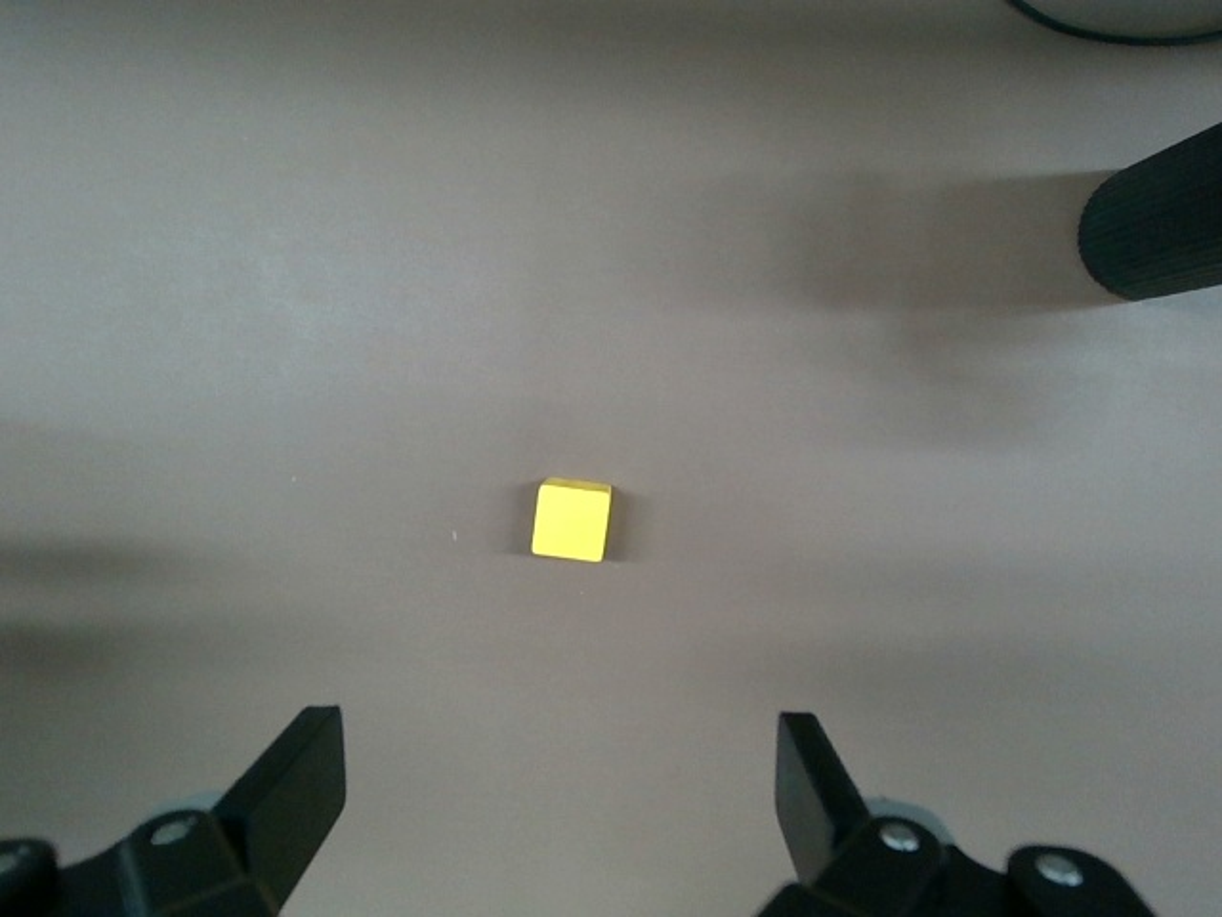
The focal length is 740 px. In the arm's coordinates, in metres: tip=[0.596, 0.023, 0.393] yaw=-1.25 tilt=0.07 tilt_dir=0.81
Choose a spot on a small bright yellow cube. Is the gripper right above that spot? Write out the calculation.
Small bright yellow cube: pixel (575, 507)
Spot straight below the gripper: (613, 510)
Gap right in the image ~ -0.025 m
Gap up in the image ~ 0.008 m
Image right, in the arm's axes = (cos(yaw), sin(yaw)) = (cos(-1.25), sin(-1.25)) = (0.315, -0.949)
Image up, in the arm's axes = (-sin(yaw), cos(yaw)) = (0.949, 0.315)
Move = gap right * image right + gap up * image up = -0.025 * (0.315, -0.949) + 0.008 * (0.949, 0.315) = (0.000, 0.026) m
Goal = tip + move = (0.596, 0.023) + (0.000, 0.026) = (0.596, 0.049) m
Length of the move = sqrt(0.000**2 + 0.026**2) = 0.026 m
Lined up (within 0.02 m)? 0.026 >= 0.02, so no
